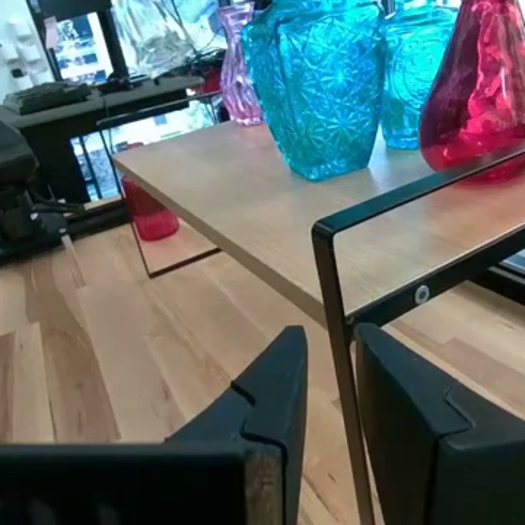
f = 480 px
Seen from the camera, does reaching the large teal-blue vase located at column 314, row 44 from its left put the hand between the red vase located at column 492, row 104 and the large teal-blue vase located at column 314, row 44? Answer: no
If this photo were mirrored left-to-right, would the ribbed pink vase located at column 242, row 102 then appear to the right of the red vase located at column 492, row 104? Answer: yes
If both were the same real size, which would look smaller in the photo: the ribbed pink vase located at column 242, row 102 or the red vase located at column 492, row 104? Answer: the ribbed pink vase
